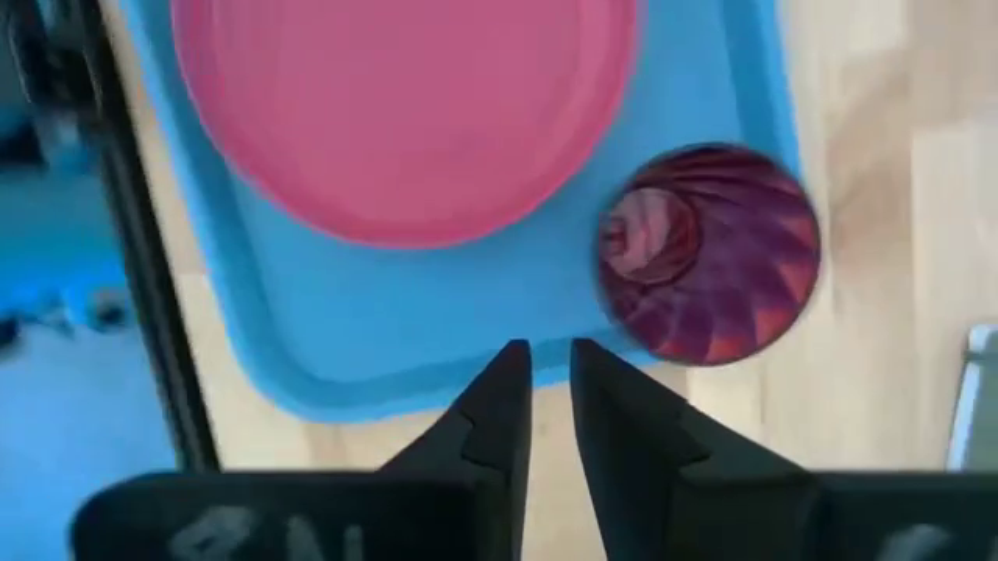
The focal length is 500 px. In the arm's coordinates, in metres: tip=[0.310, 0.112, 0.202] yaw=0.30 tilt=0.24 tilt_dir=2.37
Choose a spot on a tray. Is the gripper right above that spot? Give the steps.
Tray: pixel (368, 328)
Where the gripper would land: (557, 263)
Error right in the picture ~ -0.120 m
Error up in the picture ~ -0.042 m
Picture right, in the arm's axes = (cos(yaw), sin(yaw)) = (cos(0.30), sin(0.30)) = (0.955, 0.296)
Picture up, in the arm's axes = (-sin(yaw), cos(yaw)) = (-0.296, 0.955)
Move = error right * picture right + error up * picture up = -0.120 * (0.955, 0.296) + (-0.042) * (-0.296, 0.955) = (-0.102, -0.076) m
Goal = tip + move = (0.310, 0.112) + (-0.102, -0.076) = (0.208, 0.036) m
Distance to move = sqrt((-0.102)**2 + (-0.076)**2) = 0.127 m
Lined up (within 0.02 m)? 0.127 >= 0.02, so no
